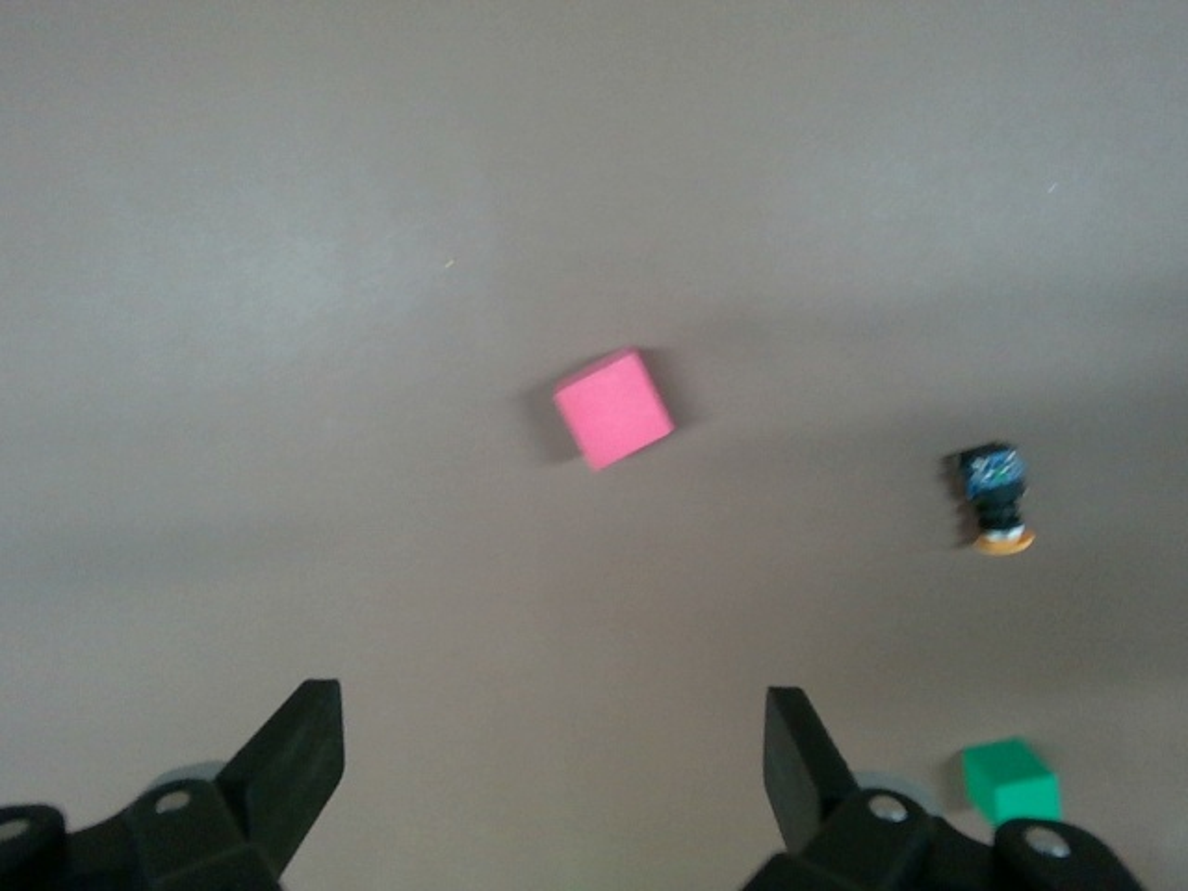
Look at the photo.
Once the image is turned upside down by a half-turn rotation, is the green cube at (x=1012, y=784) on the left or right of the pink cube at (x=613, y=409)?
left
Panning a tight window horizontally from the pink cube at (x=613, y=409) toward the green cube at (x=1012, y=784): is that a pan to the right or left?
right
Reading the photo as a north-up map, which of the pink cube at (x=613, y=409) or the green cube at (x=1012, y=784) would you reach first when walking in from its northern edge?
the pink cube
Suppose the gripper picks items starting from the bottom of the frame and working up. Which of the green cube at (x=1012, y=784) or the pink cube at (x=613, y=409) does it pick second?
the pink cube
